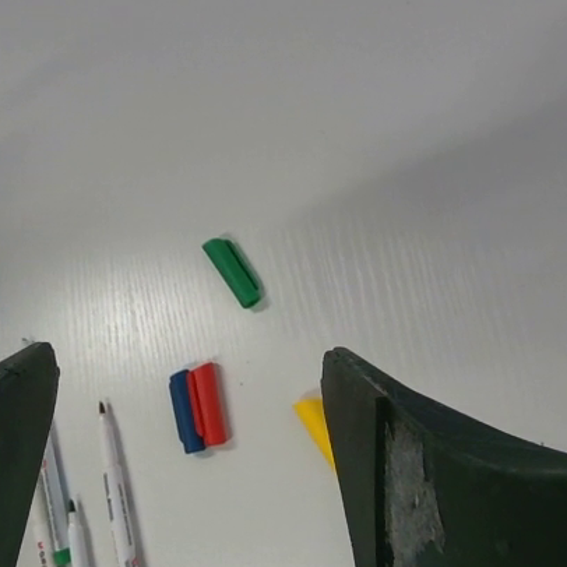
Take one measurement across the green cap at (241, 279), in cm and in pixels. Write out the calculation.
Real size ≈ 4.0 cm
Opposite edges: (214, 239), (257, 302)
Size in pixels = √((257 - 214)² + (302 - 239)²) = 76 px
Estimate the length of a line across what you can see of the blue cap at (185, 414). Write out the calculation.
Real size ≈ 3.9 cm
Opposite edges: (176, 373), (194, 451)
Size in pixels = √((194 - 176)² + (451 - 373)²) = 80 px
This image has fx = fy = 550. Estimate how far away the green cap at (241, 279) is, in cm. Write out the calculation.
Distance from the camera = focal length × real size / size in pixels = 550 × 4.0 / 76 = 28.9 cm
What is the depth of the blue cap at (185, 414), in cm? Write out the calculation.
Distance from the camera = focal length × real size / size in pixels = 550 × 3.9 / 80 = 26.8 cm
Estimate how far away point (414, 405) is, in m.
0.097
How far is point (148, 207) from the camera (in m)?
0.321
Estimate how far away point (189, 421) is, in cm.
27.6
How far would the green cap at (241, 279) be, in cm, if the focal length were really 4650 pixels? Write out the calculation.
Distance from the camera = focal length × real size / size in pixels = 4650 × 4.0 / 76 = 244.7 cm
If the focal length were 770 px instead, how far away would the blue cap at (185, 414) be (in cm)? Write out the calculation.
Distance from the camera = focal length × real size / size in pixels = 770 × 3.9 / 80 = 37.5 cm
